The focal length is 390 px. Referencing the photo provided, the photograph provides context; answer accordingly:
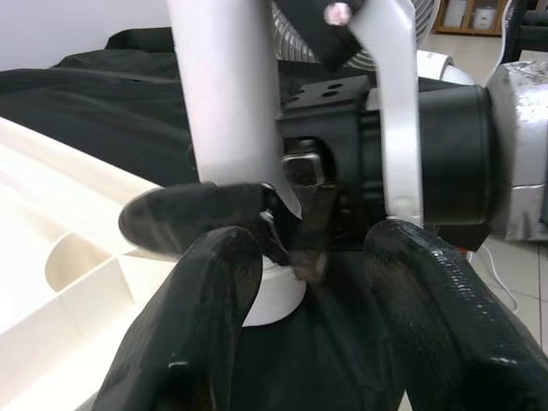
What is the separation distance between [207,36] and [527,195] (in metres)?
0.12

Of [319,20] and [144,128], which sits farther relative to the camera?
[144,128]

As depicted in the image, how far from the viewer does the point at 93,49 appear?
0.68 metres

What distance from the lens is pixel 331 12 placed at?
106 mm

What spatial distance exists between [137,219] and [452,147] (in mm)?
119

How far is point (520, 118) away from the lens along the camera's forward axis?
0.343 feet

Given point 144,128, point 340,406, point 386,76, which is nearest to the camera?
point 386,76

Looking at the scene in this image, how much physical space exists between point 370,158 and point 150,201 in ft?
0.29

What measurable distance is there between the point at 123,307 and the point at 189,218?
0.07 metres

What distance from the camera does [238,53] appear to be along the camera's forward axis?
0.470 feet

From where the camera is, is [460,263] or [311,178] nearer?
[460,263]

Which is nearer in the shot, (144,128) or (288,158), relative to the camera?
(288,158)

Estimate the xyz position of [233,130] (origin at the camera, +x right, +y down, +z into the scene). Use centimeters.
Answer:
(-1.5, -2.9, 15.2)

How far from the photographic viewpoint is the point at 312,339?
0.18 meters

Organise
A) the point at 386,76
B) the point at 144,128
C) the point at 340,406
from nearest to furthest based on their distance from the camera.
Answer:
the point at 386,76 → the point at 340,406 → the point at 144,128

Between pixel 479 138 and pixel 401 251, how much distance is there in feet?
0.20

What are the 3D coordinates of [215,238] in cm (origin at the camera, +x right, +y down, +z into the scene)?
(-1.3, 0.7, 8.5)

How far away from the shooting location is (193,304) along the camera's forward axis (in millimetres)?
64

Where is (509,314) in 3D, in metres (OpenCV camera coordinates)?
(0.036, 0.017, 0.060)

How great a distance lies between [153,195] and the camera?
15.7 centimetres

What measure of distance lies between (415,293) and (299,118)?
85 mm

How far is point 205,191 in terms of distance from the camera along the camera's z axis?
0.15m

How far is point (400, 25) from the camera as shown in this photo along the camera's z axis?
0.10 m
